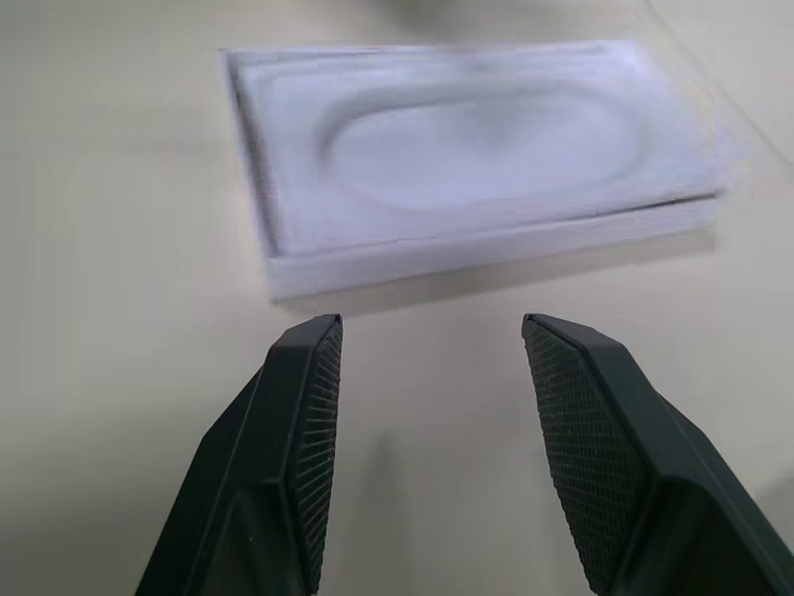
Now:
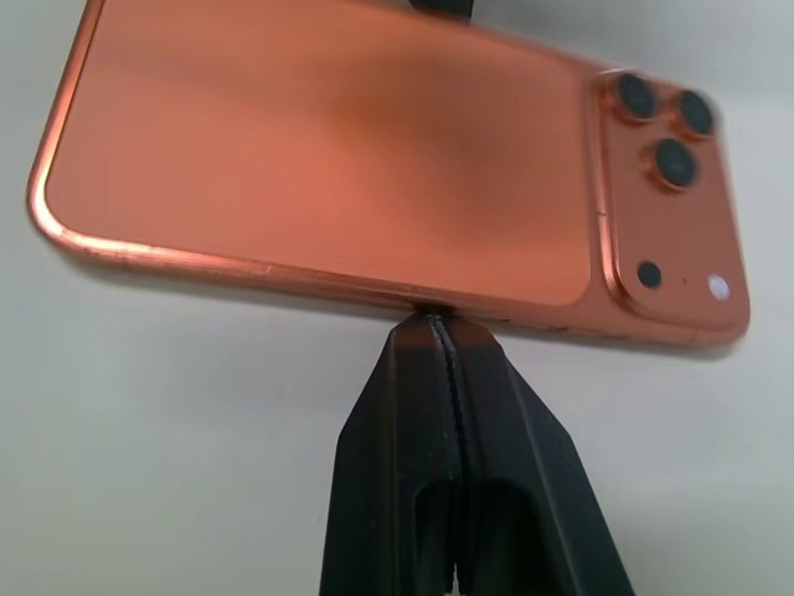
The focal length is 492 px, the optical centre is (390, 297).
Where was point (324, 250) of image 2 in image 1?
out of view
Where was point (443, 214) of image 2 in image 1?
out of view
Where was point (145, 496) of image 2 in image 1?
[216, 63]
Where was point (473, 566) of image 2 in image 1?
on the gripper
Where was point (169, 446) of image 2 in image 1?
[218, 49]
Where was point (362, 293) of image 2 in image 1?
out of view
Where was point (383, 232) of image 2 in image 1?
out of view
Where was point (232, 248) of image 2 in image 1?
out of view
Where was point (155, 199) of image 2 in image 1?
out of view
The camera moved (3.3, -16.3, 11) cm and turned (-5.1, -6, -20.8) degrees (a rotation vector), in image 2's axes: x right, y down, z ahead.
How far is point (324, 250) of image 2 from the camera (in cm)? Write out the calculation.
In image 1: out of view, so can't triangulate
Depth by eye ≈ 9.0 cm
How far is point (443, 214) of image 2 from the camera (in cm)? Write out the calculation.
In image 1: out of view, so can't triangulate
Depth by eye ≈ 9.7 cm
